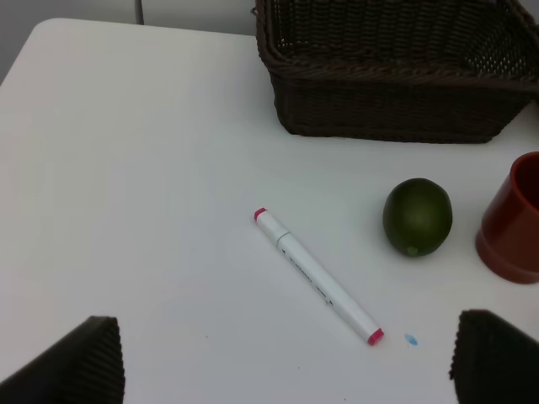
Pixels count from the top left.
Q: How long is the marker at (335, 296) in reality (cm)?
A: 15.9cm
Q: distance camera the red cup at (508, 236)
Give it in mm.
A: 426mm
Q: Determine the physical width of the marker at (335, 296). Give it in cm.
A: 1.8cm
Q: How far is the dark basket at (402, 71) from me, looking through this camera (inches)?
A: 18.3in
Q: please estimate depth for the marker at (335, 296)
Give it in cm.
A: 43.1cm
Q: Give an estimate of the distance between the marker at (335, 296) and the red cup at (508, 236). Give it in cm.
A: 15.0cm
